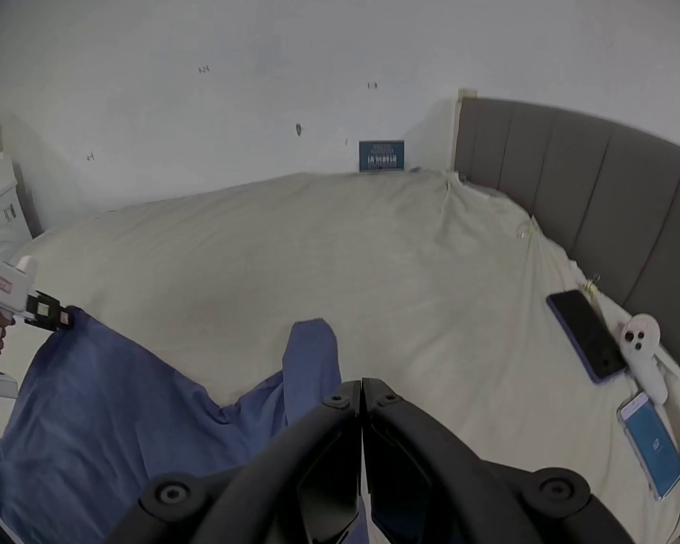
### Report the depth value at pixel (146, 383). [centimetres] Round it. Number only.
27

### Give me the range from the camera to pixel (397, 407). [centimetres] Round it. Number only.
8

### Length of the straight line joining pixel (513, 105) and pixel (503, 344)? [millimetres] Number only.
611

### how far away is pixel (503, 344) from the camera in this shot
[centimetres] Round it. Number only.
29

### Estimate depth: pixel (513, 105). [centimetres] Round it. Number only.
51

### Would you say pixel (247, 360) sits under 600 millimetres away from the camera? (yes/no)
Yes.

